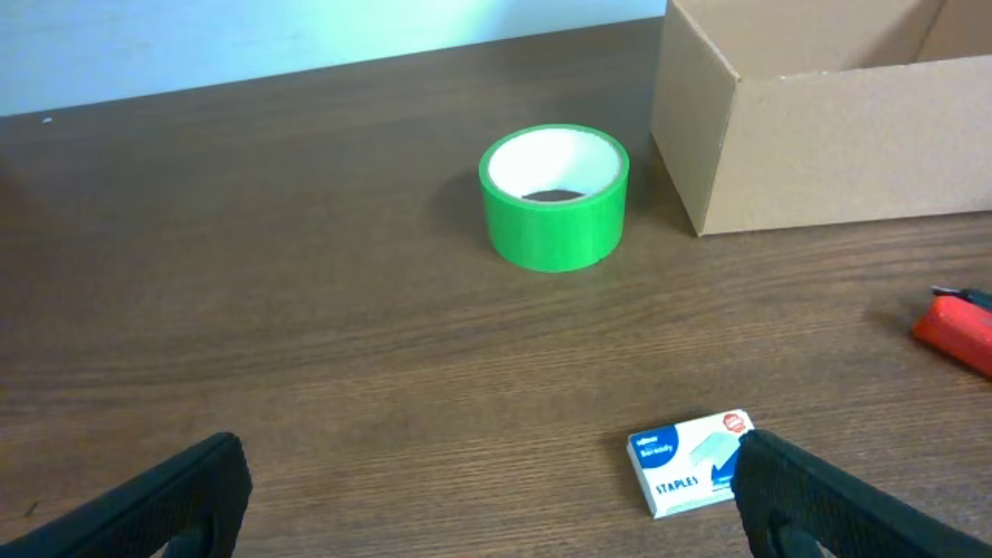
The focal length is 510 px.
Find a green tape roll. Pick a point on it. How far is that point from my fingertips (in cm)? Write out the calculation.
Where the fingertips would meet: at (492, 458), depth ≈ 9.5 cm
Green tape roll: at (555, 157), depth ≈ 34.3 cm
Forward = object depth − fingertip depth = 34.3 − 9.5 = 24.8 cm
Right of the fingertips ≈ 4.1 cm
Down from the fingertips ≈ -11.7 cm
Distance = √(forward² + right² + down²) = √(24.8² + 4.1² + (-11.7)²) = 27.7 cm
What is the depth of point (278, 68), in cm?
57.1
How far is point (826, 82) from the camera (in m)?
0.240
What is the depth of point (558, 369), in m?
0.262
